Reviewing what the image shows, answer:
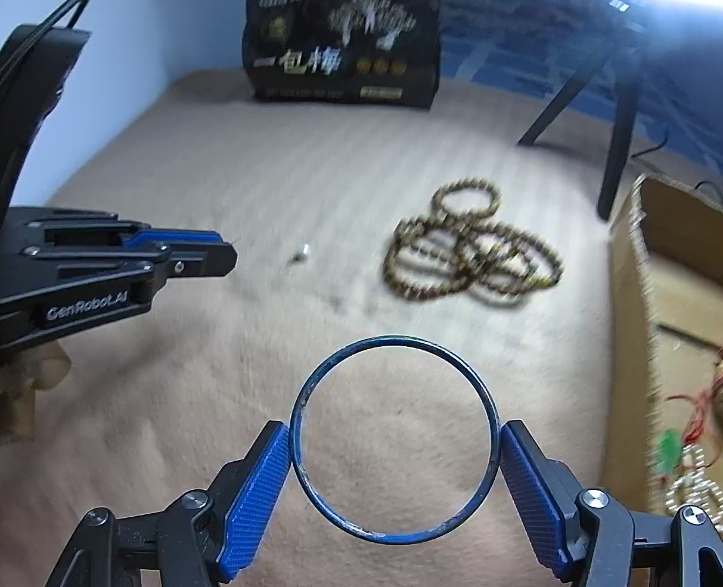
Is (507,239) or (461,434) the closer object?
(461,434)

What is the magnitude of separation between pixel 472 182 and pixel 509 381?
0.558 ft

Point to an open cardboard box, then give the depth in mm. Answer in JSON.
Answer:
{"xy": [629, 268], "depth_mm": 164}

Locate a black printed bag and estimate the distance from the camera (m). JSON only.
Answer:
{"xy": [343, 59], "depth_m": 0.356}

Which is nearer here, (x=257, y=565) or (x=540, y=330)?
(x=257, y=565)

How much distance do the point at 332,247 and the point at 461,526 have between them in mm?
187

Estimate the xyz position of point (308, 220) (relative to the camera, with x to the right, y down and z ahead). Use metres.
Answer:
(-0.040, -0.054, 0.267)

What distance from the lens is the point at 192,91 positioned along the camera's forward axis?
0.495 meters

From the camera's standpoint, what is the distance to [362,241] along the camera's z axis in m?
0.249

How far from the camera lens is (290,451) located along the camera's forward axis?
0.366 ft

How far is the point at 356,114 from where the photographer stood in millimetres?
377

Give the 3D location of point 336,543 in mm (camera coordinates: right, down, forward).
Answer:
(-14, 111, 137)

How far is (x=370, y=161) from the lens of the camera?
31.1 centimetres

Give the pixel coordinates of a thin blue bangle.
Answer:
[307,393]

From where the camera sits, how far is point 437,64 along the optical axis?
340 mm

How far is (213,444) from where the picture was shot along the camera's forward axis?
0.557ft

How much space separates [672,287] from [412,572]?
0.254 meters

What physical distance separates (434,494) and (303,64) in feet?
1.436

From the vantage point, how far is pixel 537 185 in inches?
11.11

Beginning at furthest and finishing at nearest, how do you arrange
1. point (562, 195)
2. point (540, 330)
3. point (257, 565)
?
1. point (562, 195)
2. point (540, 330)
3. point (257, 565)
